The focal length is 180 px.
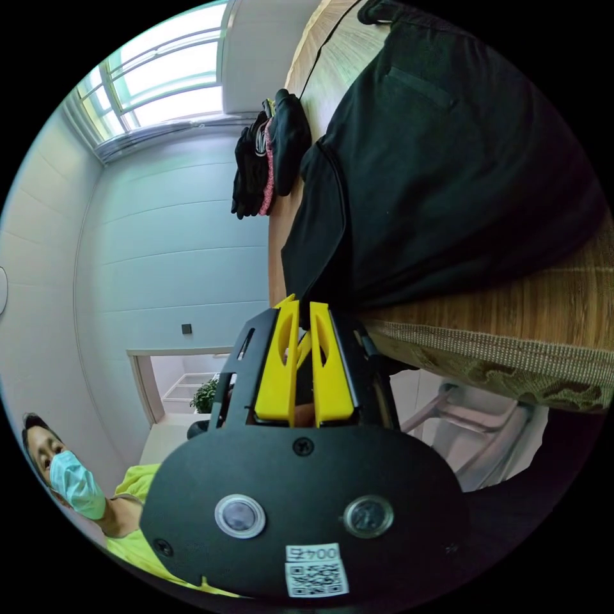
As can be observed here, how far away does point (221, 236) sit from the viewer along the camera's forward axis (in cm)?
158.5

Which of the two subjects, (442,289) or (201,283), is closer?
(442,289)

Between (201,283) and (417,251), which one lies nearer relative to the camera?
(417,251)

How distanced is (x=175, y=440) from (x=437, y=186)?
276.3 cm

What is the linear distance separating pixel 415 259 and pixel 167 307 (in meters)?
2.003

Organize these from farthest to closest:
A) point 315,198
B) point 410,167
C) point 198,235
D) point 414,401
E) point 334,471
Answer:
point 198,235, point 414,401, point 315,198, point 410,167, point 334,471

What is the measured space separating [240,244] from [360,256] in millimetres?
1759

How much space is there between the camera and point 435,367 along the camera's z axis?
0.441ft

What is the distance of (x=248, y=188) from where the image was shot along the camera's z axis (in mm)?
787

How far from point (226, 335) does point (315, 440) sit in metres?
1.806

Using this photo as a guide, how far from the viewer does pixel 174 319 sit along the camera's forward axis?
4.857 feet

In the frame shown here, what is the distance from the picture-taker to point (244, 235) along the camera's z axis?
1.647 m

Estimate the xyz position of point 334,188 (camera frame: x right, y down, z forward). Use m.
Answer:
(0.036, -0.170, 0.213)

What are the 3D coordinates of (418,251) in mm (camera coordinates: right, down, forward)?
(73, -40, 101)

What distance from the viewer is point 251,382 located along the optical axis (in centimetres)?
6.8

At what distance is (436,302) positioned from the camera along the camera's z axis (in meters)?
0.111

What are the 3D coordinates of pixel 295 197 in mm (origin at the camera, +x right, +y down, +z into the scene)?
(-40, -361, 498)

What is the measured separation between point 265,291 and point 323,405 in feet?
5.753

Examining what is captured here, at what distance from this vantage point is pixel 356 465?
0.128 feet

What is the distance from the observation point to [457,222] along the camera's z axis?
6.9 centimetres

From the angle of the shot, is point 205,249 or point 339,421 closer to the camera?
point 339,421

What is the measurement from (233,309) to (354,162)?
5.590 feet

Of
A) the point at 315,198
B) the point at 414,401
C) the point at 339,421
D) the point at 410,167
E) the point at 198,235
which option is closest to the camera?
the point at 339,421
